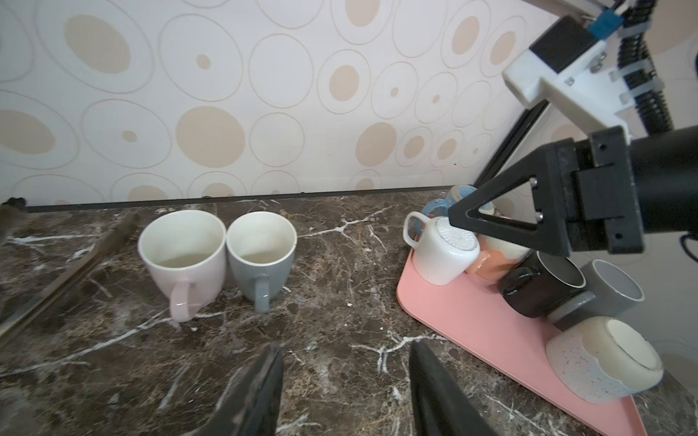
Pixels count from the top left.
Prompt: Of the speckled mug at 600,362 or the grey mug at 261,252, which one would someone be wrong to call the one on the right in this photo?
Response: the grey mug

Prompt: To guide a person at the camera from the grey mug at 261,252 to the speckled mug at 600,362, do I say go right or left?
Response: right

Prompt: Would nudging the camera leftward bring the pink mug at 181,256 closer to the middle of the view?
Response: yes

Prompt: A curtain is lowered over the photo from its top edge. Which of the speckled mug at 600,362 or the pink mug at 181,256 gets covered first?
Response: the pink mug

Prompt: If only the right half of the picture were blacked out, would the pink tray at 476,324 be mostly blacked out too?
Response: yes

